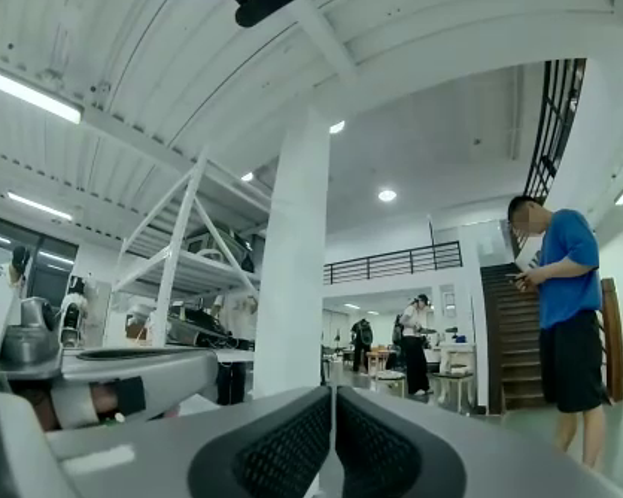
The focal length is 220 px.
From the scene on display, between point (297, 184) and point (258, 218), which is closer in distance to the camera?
point (297, 184)

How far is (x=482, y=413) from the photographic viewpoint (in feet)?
4.797

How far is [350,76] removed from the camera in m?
1.313

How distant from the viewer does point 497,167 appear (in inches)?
189.24

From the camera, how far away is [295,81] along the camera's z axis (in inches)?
61.07

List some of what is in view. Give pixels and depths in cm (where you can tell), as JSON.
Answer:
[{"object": "blue shirt", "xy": [561, 309]}, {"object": "white pillar", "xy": [289, 279], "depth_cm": 101.0}]

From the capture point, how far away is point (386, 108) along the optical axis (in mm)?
4194

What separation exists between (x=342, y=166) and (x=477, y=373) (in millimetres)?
5507

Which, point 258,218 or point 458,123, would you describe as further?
point 458,123

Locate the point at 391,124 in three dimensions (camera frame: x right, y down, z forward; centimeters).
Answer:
(167.6, -278.0, 452.7)

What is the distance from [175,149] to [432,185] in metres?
6.107

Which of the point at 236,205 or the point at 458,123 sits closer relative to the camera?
the point at 236,205

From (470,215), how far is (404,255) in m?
2.229

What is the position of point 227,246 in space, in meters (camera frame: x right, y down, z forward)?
(-0.434, -0.017, 1.147)

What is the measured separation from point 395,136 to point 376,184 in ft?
5.688

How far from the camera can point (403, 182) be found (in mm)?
6176

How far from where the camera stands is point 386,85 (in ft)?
4.203

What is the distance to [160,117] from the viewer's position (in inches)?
71.17
